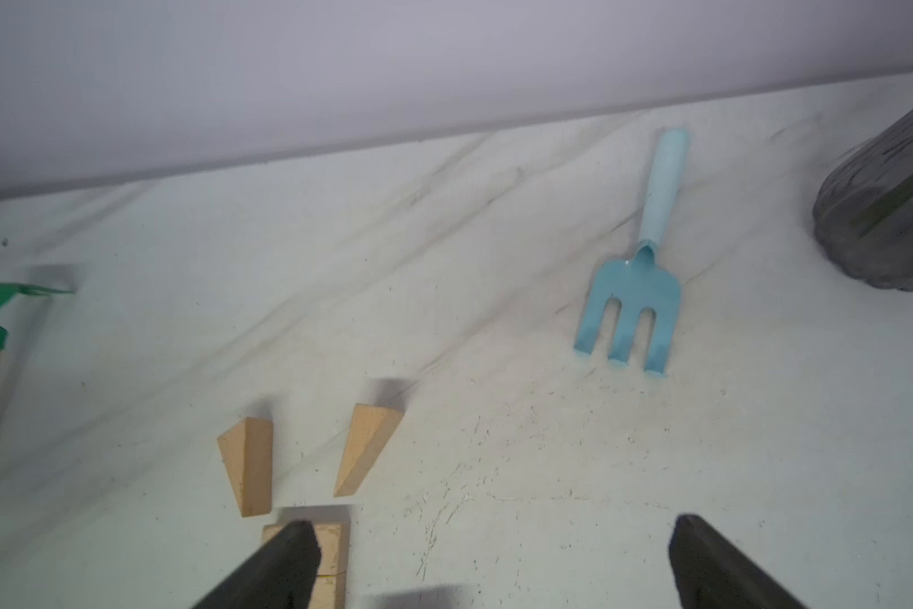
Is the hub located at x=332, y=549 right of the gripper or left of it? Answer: left
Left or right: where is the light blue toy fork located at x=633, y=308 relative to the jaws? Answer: right
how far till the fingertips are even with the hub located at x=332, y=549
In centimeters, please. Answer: ~10.5 cm
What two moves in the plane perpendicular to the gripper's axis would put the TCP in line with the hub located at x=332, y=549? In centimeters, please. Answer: 10.9 cm to the left, 15.6 cm down
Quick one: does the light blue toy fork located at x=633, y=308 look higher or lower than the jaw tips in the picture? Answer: higher
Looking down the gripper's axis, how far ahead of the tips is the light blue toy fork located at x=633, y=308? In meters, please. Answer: ~0.203 m
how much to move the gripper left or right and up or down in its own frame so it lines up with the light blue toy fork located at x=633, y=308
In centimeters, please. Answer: 10.8 cm to the right, 3.1 cm down
